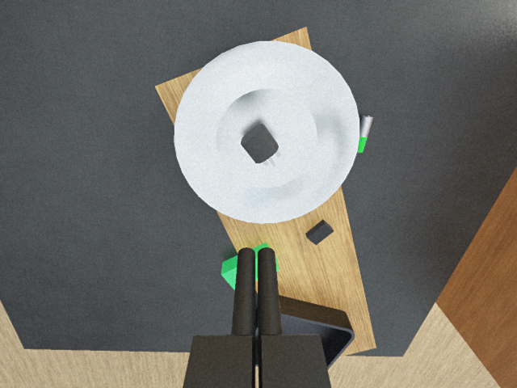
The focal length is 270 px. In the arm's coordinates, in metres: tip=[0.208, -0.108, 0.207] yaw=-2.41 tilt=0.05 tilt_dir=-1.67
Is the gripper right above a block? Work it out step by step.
Block: at (319, 232)
Spot straight below the gripper: (248, 124)
Gap right in the picture ≈ 0.117 m
Gap up in the picture ≈ -0.179 m
Picture right, in the arm's axes = (cos(yaw), sin(yaw)) = (cos(-2.41), sin(-2.41)) = (-0.744, -0.668)
Picture up, in the arm's axes = (-sin(yaw), cos(yaw)) = (0.668, -0.744)
Move = gap right · picture right + gap up · picture up = 0.117 · (-0.744, -0.668) + (-0.179) · (0.668, -0.744) = (-0.207, 0.055) m
New position = tip + move = (0.208, -0.108) + (-0.207, 0.055) = (0.001, -0.053) m
Length of the move = √((-0.207)² + 0.055²) = 0.214 m
Lined up (within 0.02 m)? 0.214 ≥ 0.02, so no
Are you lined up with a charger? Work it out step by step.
Charger: at (260, 145)
Spot straight below the gripper: (248, 124)
Gap right in the picture ≈ 0.014 m
Gap up in the picture ≈ -0.017 m
Picture right, in the arm's axes = (cos(yaw), sin(yaw)) = (cos(-2.41), sin(-2.41)) = (-0.744, -0.668)
Picture up, in the arm's axes = (-sin(yaw), cos(yaw)) = (0.668, -0.744)
Move = gap right · picture right + gap up · picture up = 0.014 · (-0.744, -0.668) + (-0.017) · (0.668, -0.744) = (-0.022, 0.003) m
New position = tip + move = (0.208, -0.108) + (-0.022, 0.003) = (0.186, -0.105) m
Length of the move = √((-0.022)² + 0.003²) = 0.022 m
Lined up (within 0.02 m)? 0.022 ≥ 0.02, so no
